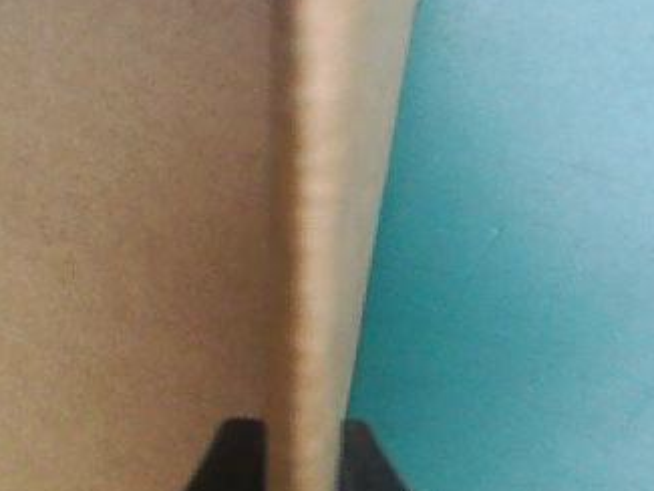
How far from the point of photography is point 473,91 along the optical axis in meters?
0.19

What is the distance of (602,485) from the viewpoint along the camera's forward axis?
0.20m

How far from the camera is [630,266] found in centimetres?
19.2

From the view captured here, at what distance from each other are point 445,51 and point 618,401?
75 mm

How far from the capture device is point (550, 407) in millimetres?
196

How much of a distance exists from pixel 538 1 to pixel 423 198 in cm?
4.2

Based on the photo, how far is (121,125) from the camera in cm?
16.9

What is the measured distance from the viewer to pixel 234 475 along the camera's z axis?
102mm

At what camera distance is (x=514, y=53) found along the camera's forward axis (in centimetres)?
18.9

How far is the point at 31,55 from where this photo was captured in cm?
16.7

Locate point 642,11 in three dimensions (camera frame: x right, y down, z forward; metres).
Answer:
(0.058, -0.043, 0.186)

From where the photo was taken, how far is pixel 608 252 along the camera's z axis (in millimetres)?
192

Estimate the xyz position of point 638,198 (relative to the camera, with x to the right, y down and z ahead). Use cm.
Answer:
(5.8, -0.9, 19.0)

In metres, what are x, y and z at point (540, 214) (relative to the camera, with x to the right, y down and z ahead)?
(0.041, -0.006, 0.192)

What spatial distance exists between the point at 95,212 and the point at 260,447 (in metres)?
0.08
